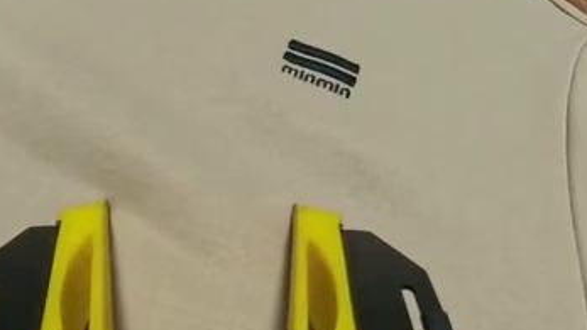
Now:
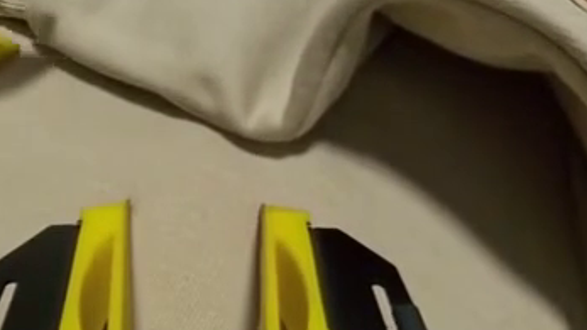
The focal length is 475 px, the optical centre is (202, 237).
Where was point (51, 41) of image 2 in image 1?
moved
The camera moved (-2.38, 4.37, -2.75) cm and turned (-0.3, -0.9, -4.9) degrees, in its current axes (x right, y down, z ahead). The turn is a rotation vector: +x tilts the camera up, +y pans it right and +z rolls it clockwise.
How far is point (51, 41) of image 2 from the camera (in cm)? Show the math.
In image 1: it moved, so can't triangulate
Estimated depth ≈ 20.6 cm
